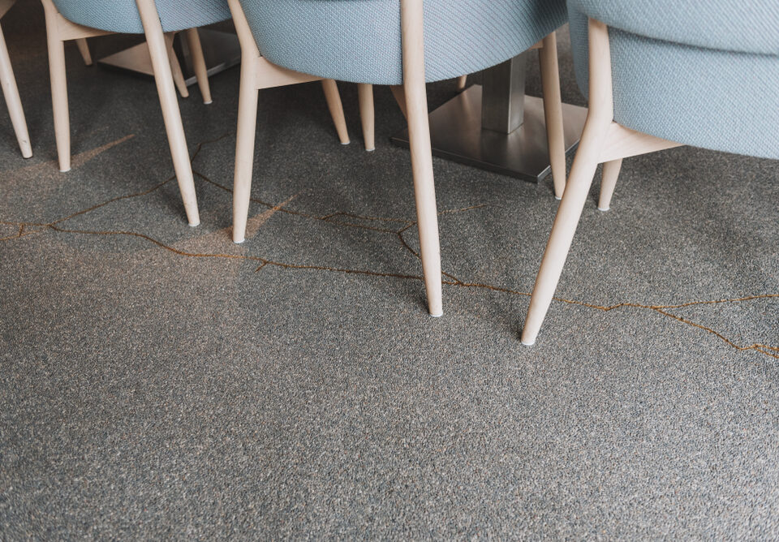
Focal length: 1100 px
(1) Estimate the physical length of the square metal base plate at (497,144) from the picture.
A) 0.42 metres
B) 1.18 metres
C) 1.98 metres
D) 0.71 metres
Solution: A)
(2) Which sits further from the lens, the pale wooden chair leg at (575,179) or the square metal base plate at (497,144)?
A) the pale wooden chair leg
B) the square metal base plate
Solution: B)
